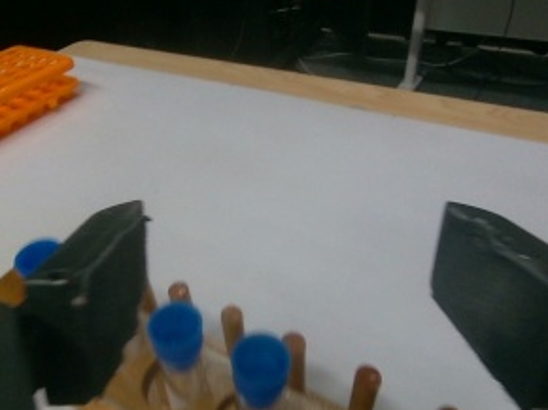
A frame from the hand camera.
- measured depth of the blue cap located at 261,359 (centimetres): 11
